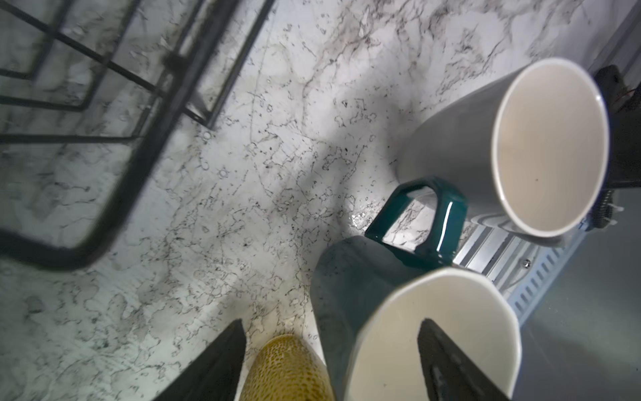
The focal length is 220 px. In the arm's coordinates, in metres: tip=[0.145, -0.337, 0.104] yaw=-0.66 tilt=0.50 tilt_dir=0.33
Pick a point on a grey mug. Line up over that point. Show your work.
Grey mug: pixel (451, 139)
Spot straight below the gripper: (328, 335)
Error right in the image ≈ 0.080 m
Error up in the image ≈ 0.084 m
Image right, in the arm's axes = (cos(yaw), sin(yaw)) = (cos(-0.66), sin(-0.66)) = (0.790, -0.613)
Image up, in the arm's axes = (-sin(yaw), cos(yaw)) = (0.613, 0.790)
Move = error right · image right + error up · image up = 0.080 · (0.790, -0.613) + 0.084 · (0.613, 0.790) = (0.115, 0.017) m
Goal = tip + move = (0.145, -0.337) + (0.115, 0.017) = (0.260, -0.320) m
Length of the move = √(0.115² + 0.017²) = 0.116 m
Lined up before moving (within 0.02 m)? 0.116 ≥ 0.02, so no
